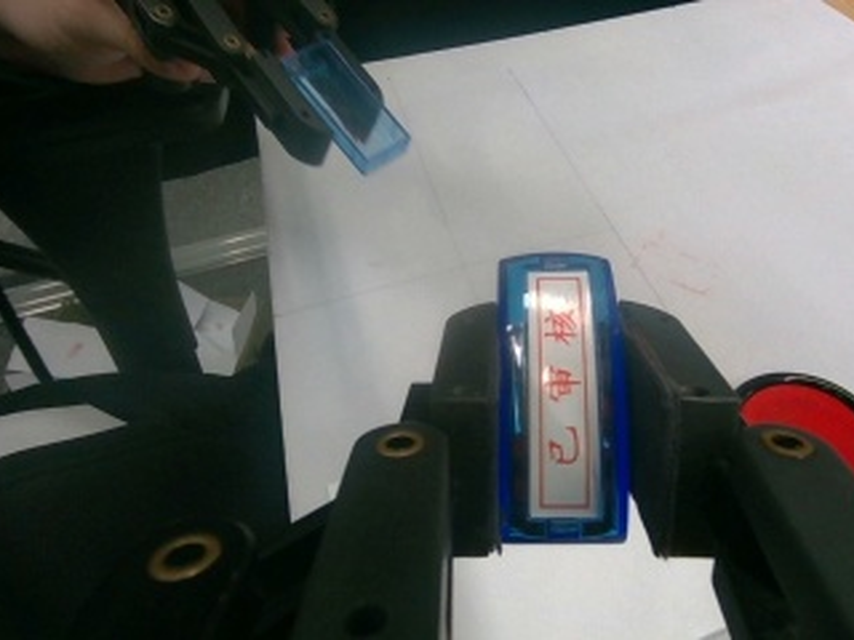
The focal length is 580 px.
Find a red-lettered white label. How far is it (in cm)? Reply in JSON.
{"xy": [559, 313], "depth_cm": 9.6}
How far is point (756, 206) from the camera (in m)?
0.349
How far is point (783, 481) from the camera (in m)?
0.064
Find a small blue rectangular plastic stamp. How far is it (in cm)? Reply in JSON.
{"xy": [564, 417], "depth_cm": 9.0}
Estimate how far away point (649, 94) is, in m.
0.427
